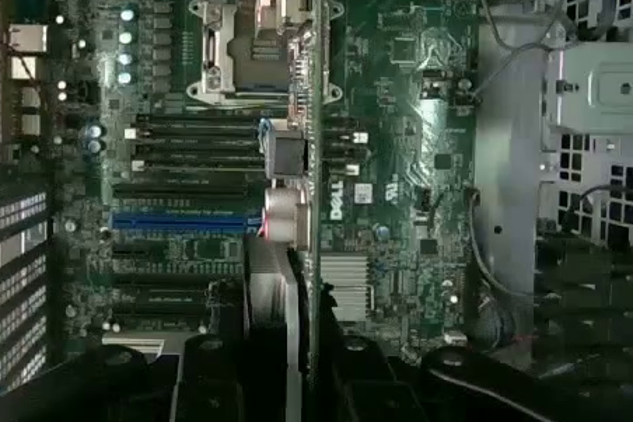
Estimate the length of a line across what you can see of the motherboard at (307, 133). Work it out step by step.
Physical size ≈ 29.6 cm
Edge pixels: (23, 131), (474, 135)
Size in the image = √((474 - 23)² + (135 - 131)²) = 451 px
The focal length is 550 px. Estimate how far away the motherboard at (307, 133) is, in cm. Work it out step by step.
Distance from the camera = focal length · physical size / size in the image = 550 · 29.6 / 451 = 36.1 cm
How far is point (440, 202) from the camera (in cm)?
36.9
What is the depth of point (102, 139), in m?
0.37
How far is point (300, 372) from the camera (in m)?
0.12
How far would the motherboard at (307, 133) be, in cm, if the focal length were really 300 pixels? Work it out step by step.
Distance from the camera = focal length · physical size / size in the image = 300 · 29.6 / 451 = 19.7 cm
